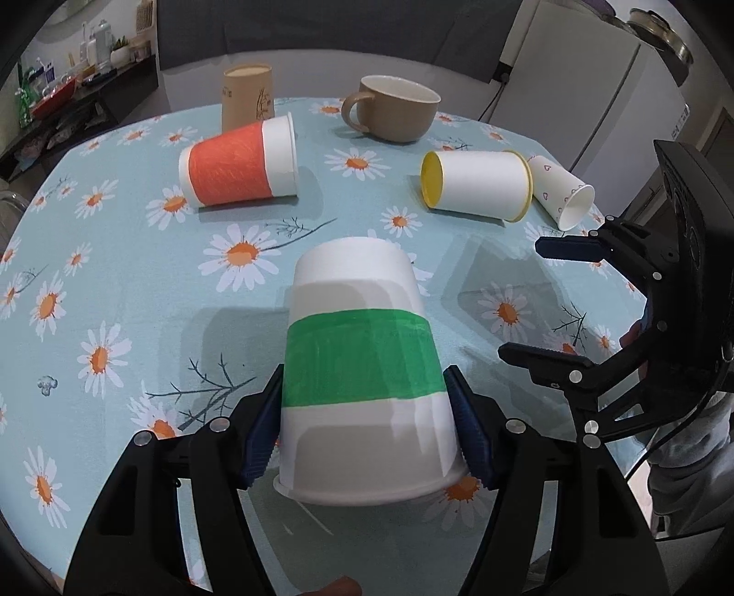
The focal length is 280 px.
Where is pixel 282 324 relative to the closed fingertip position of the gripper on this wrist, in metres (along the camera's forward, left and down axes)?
(0.036, 0.050, -0.019)

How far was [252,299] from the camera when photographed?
171mm

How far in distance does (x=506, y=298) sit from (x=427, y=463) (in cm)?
17.9

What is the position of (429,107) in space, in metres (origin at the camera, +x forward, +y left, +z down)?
(0.261, -0.072, -0.215)

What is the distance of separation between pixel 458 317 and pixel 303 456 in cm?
15.1

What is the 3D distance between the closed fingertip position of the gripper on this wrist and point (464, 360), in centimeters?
8.0

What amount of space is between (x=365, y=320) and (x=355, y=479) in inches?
1.89

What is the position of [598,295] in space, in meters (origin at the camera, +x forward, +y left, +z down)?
(0.249, -0.272, -0.003)

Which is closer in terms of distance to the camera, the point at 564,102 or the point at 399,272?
the point at 399,272

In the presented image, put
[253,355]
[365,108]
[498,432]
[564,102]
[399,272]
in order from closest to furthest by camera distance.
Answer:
1. [498,432]
2. [399,272]
3. [253,355]
4. [365,108]
5. [564,102]

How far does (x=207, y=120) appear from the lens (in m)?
0.286

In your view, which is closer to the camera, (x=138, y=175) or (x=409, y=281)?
(x=409, y=281)

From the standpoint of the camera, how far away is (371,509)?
0.120 m

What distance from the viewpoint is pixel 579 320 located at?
220mm

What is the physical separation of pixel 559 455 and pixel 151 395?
197 mm

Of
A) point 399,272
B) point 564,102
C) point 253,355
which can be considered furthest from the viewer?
point 564,102

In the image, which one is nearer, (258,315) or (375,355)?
(375,355)

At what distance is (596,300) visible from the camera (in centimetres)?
24.4

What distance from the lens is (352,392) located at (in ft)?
0.254

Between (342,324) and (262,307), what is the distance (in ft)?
0.331

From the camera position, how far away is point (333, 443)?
0.072 m

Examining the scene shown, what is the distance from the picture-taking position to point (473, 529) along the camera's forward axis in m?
0.118

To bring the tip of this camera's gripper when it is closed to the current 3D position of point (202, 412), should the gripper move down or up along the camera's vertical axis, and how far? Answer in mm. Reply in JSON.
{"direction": "down", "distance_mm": 29}

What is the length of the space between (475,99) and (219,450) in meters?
1.207

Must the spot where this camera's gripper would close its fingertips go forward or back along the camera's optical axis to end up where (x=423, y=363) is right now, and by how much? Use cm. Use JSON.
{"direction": "back", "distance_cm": 4.4}

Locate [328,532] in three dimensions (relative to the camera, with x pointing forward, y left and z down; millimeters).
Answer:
(109, 20, 122)

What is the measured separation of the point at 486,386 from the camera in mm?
169
